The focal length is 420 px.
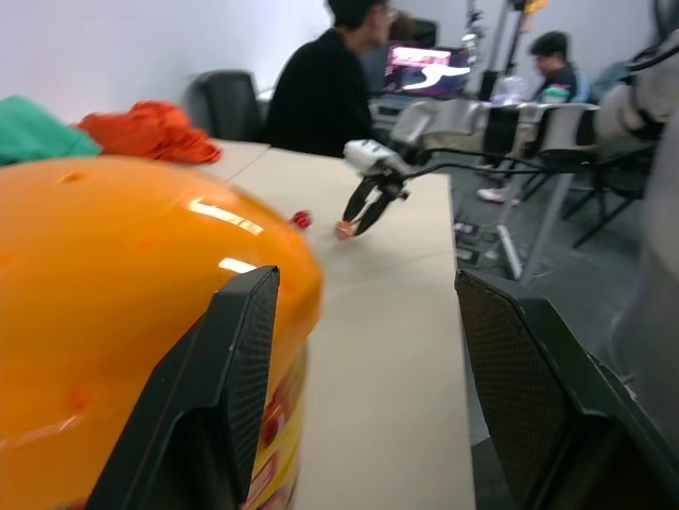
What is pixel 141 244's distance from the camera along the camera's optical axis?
105 millimetres

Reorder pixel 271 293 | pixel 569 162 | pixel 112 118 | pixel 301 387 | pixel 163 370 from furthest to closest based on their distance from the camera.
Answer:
pixel 112 118, pixel 569 162, pixel 301 387, pixel 271 293, pixel 163 370

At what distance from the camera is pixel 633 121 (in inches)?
15.40

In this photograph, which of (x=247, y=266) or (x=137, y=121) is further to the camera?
(x=137, y=121)

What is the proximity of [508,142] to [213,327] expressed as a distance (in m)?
0.48

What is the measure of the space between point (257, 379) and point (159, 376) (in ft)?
0.06

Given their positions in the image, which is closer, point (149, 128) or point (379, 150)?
point (379, 150)

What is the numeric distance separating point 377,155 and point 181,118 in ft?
1.65

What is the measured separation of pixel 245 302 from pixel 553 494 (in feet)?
0.19

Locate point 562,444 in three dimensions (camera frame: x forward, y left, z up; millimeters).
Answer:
(60, -32, -27)

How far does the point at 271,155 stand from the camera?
3.084 feet

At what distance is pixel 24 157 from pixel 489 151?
0.63 m

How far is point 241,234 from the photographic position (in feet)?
0.42

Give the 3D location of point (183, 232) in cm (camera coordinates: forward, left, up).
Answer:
(11.5, 4.3, 0.7)

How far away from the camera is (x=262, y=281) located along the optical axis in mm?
94

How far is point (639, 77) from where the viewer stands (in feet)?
1.23

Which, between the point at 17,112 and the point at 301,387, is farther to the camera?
the point at 17,112

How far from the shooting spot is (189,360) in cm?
6.5

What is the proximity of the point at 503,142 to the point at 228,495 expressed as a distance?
1.615 ft

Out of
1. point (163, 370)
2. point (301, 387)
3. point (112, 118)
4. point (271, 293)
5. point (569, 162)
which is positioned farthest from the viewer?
point (112, 118)

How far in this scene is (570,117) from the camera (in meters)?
0.45

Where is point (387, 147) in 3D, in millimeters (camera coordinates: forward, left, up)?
(517, -59, 135)

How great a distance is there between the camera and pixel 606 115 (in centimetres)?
41.9
